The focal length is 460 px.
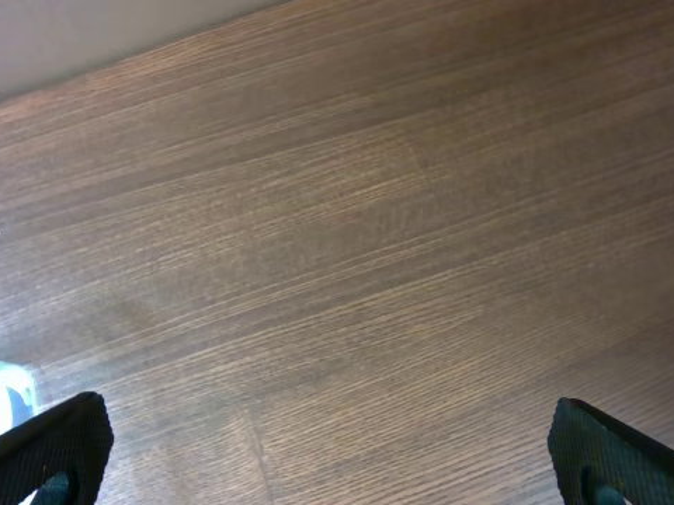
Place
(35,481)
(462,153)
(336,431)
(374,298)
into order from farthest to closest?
(462,153) → (374,298) → (336,431) → (35,481)

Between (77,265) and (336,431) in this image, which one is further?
(77,265)

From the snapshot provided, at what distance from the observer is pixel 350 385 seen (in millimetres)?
290

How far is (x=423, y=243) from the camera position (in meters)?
0.316

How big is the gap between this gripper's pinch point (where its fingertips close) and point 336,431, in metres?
0.203

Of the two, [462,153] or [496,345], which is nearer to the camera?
[496,345]

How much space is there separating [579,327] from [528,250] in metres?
0.059

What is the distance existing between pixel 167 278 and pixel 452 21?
29.9cm

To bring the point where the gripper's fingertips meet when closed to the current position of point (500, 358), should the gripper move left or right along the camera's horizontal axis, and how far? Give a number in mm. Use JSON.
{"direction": "right", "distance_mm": 107}

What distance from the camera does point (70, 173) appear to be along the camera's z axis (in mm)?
333

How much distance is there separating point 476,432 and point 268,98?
0.276 meters

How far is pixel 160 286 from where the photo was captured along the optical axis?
12.16 inches

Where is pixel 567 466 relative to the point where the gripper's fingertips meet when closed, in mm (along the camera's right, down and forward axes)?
(47, 7, -6)

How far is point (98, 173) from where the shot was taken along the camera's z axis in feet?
1.091

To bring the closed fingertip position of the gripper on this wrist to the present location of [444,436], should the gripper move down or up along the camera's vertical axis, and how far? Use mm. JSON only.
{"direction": "down", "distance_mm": 79}

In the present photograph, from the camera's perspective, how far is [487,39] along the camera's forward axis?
362 mm

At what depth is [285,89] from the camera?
35.1cm

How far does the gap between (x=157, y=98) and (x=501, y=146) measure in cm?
26.4

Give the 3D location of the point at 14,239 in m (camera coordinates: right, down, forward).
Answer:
(-0.231, -0.009, 0.319)

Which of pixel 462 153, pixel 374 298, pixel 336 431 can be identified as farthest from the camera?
pixel 462 153

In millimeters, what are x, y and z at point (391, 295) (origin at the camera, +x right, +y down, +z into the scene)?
(36, 29, 306)

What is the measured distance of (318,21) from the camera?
368 mm

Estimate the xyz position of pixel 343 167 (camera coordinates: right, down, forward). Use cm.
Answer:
(0.5, -6.2, 33.2)

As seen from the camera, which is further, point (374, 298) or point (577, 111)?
point (577, 111)

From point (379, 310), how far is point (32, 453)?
24.5cm

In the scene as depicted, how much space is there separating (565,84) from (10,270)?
16.92 inches

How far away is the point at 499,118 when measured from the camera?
342 millimetres
